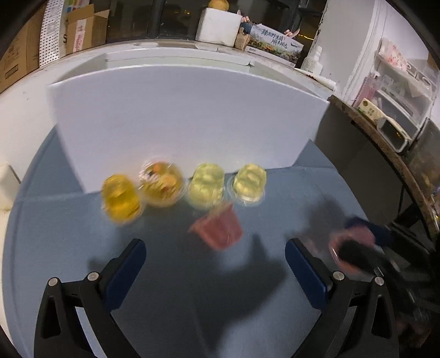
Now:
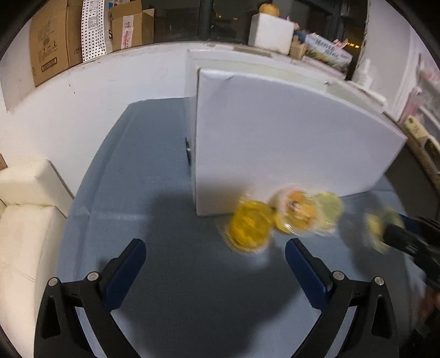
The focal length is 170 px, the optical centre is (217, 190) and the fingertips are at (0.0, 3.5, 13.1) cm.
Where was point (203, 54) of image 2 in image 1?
[119, 55]
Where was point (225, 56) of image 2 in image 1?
[141, 53]
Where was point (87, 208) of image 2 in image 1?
[22, 195]
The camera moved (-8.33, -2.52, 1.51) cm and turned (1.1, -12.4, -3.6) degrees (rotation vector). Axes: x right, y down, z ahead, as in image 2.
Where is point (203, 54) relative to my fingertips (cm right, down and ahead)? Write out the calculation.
Same point in image 1: (119, 55)
Lens distortion: too large to triangulate
Depth ≈ 19.2 cm
Right of the camera ≈ -2.1 cm
Down from the camera ≈ -20.4 cm
From the fingertips = (right, down, depth) − fingertips = (-2.1, -20.4, 19.2) − (0.0, 3.5, 13.1) = (-2.1, -23.9, 6.1) cm
Would closing now pinch that exact spot? no
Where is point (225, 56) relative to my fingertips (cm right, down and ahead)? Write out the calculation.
Same point in image 1: (141, 53)
Lens distortion: too large to triangulate
Depth ≈ 19.9 cm
Right of the camera ≈ 1.3 cm
Down from the camera ≈ -20.6 cm
From the fingertips = (right, down, depth) − fingertips = (1.3, -20.6, 19.9) − (0.0, 3.5, 13.1) = (1.3, -24.1, 6.8) cm
Would closing now pinch that exact spot? no
